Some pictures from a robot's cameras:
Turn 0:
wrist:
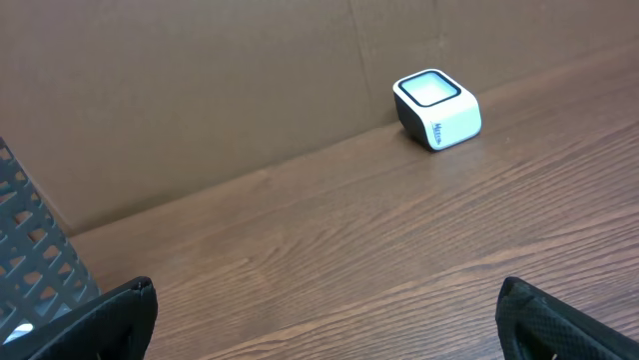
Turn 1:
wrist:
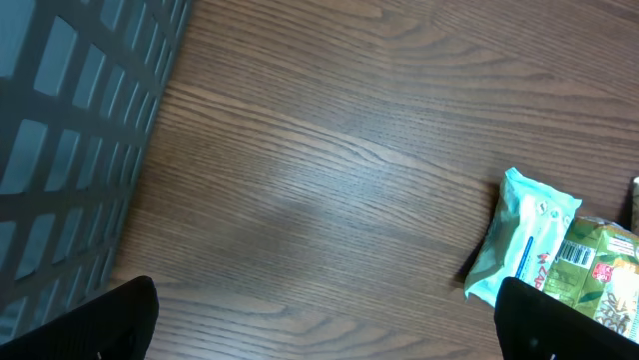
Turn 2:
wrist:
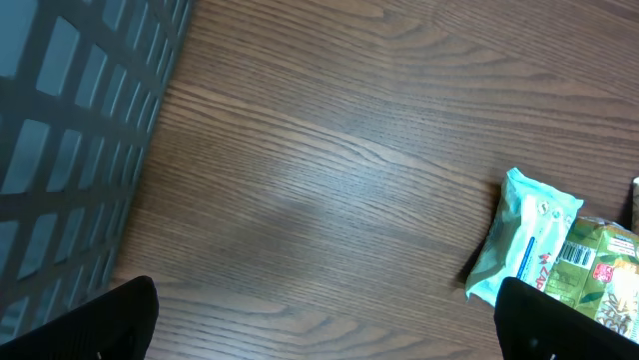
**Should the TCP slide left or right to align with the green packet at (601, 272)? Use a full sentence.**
To center on the green packet at (601, 272), the arm must translate right.

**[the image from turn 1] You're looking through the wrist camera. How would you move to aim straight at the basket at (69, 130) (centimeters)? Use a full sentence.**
To aim the arm at the basket at (69, 130), jog it 10.3 cm left and 3.3 cm up.

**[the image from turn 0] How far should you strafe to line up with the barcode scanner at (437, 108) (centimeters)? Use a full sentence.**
The side offset from the fingertips to the barcode scanner at (437, 108) works out to 17.0 cm right.

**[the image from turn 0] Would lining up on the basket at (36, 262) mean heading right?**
No.

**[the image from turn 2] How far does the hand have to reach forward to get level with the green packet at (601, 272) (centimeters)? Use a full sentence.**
Measured along the approach axis, the fingertips are short of the green packet at (601, 272) by 15.3 cm.

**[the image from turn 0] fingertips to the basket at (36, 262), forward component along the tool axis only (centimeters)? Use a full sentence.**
Moving straight along its axis, the tool tip reaches the level of the basket at (36, 262) after 14.8 cm.

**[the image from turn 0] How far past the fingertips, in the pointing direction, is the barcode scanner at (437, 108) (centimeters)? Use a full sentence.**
The forward offset of the barcode scanner at (437, 108) from the gripper's fingertips along the gripper's pointing direction is 40.1 cm.

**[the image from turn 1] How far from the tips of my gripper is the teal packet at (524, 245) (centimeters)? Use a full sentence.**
Distance from the claw tips to the teal packet at (524, 245) is estimated at 26.3 cm.

